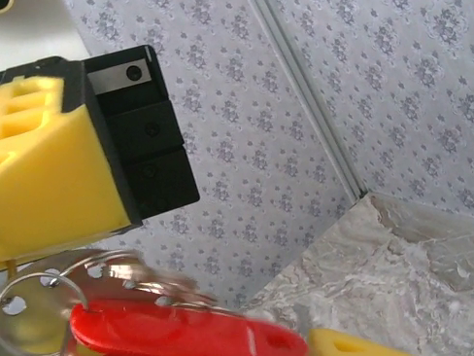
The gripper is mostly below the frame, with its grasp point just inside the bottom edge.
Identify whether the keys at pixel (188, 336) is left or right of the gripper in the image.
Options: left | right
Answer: left
